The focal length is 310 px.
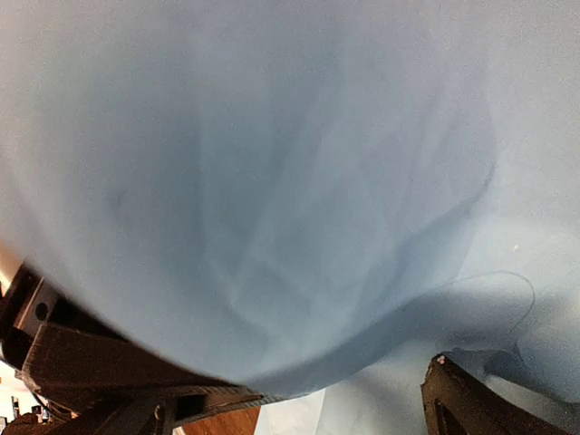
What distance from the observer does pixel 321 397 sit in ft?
0.447

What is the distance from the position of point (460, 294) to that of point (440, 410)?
4.1 centimetres

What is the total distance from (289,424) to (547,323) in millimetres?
140

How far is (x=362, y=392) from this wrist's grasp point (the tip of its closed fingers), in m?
0.049

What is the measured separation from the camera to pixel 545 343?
0.076 meters

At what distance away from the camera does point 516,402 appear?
7.8 centimetres

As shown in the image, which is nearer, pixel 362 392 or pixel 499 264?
pixel 499 264

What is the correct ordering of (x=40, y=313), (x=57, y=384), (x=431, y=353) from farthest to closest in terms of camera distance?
(x=431, y=353)
(x=40, y=313)
(x=57, y=384)

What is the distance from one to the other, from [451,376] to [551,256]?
0.051 m

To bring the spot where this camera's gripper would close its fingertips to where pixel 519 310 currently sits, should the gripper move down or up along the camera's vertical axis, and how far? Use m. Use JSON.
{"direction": "up", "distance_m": 0.021}

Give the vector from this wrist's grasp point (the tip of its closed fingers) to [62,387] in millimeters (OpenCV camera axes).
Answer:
(-61, -11, -38)

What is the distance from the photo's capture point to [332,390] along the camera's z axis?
0.133 m

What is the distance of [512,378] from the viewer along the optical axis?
0.269 ft

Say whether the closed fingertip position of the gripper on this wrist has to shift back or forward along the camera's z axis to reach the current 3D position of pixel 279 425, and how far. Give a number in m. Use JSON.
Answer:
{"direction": "forward", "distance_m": 0.059}

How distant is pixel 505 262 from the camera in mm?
86

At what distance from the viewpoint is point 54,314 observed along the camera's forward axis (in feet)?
0.268

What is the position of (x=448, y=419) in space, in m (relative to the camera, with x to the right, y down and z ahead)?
(0.050, 0.066, 0.076)

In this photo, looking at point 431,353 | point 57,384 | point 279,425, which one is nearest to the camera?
point 57,384

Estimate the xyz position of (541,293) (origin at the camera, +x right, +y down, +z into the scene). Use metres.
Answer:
(0.085, 0.027, 0.079)

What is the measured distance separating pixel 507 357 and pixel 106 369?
0.428 feet

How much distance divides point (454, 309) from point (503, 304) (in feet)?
0.061

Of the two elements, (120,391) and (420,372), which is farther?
(420,372)

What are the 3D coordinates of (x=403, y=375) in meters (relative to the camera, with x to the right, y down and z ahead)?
(0.045, 0.067, 0.111)

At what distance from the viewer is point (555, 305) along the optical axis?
0.076 meters

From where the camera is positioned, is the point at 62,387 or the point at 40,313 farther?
the point at 40,313

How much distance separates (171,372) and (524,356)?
117 millimetres

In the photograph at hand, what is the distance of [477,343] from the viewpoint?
9.5 cm
